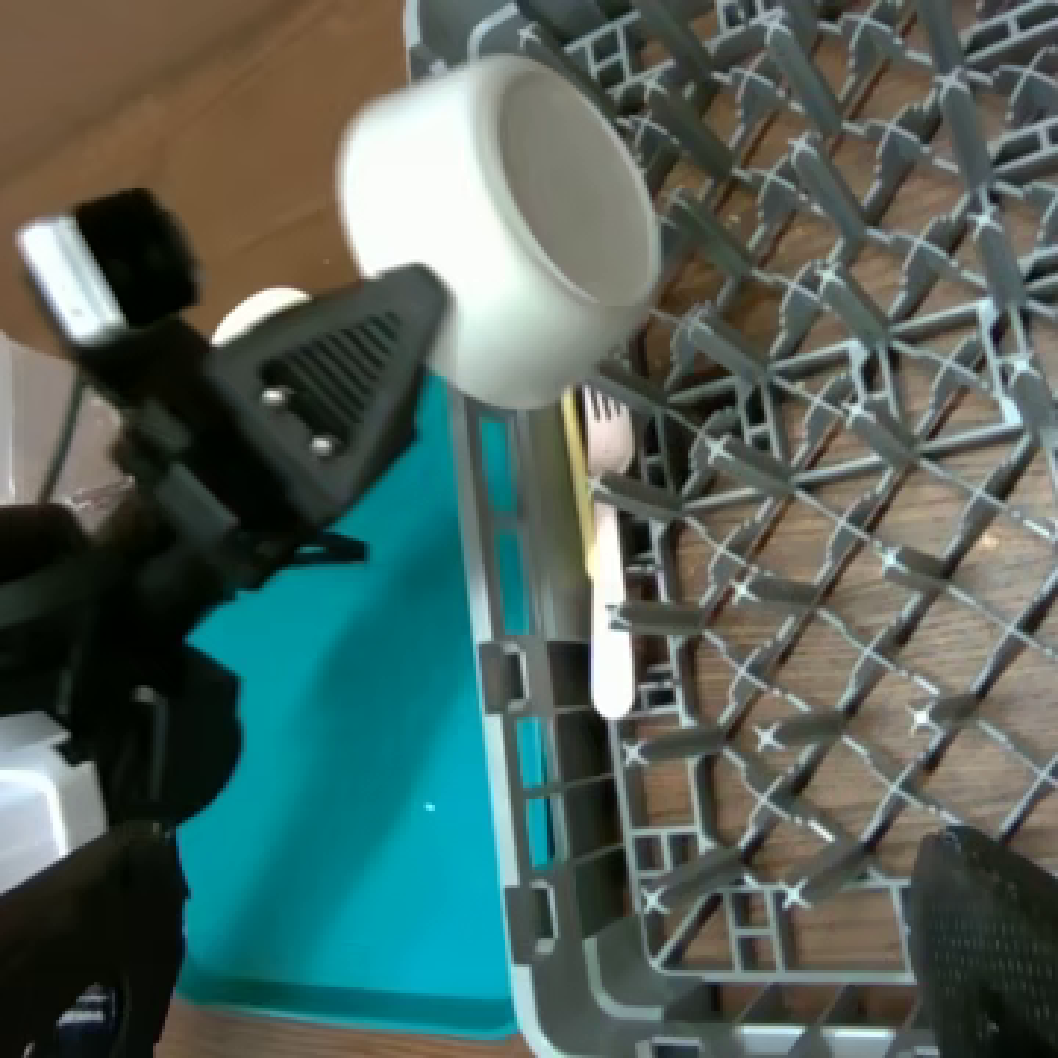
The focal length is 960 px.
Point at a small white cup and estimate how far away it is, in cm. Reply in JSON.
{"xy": [489, 186], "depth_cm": 27.5}
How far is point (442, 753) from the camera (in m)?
0.510
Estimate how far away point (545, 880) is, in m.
0.380
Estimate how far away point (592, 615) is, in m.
0.429
